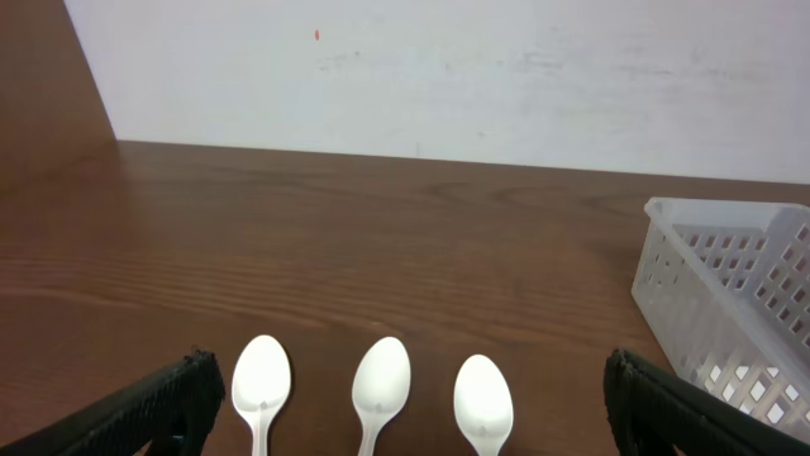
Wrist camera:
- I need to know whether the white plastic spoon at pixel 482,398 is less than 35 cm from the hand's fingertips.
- Yes.
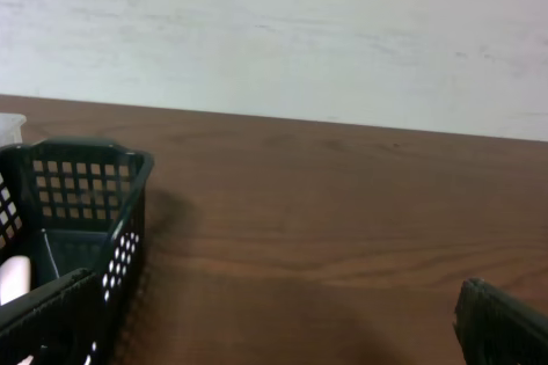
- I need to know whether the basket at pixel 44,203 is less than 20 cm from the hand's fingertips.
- No.
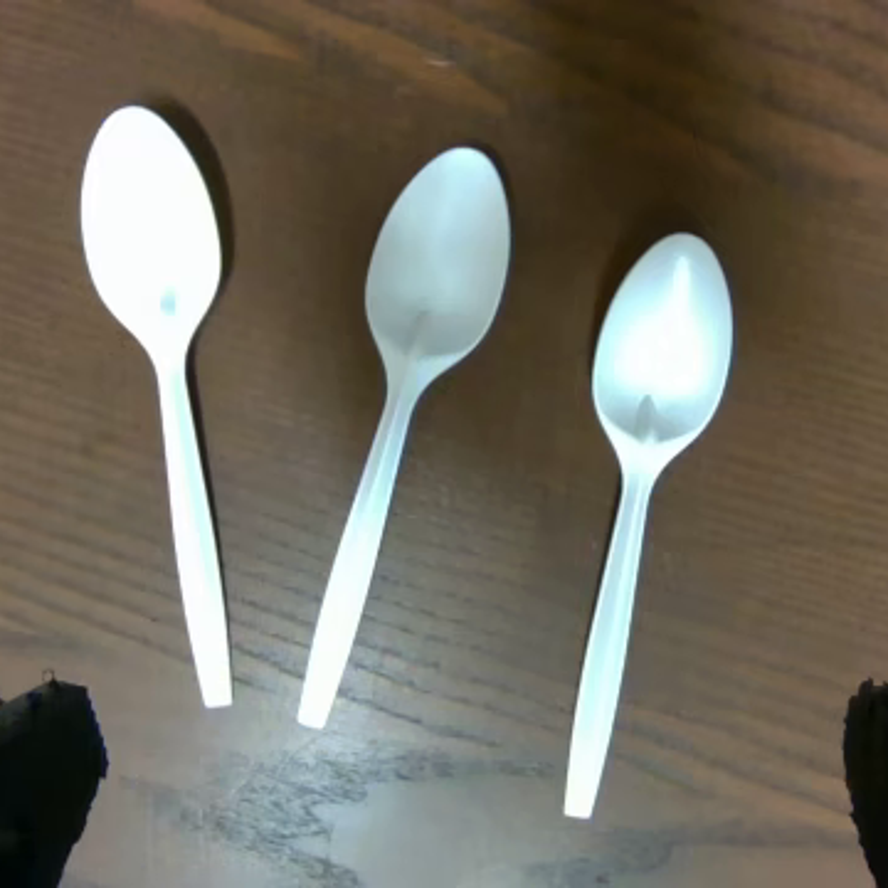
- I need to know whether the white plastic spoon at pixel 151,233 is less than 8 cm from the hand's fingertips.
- No.
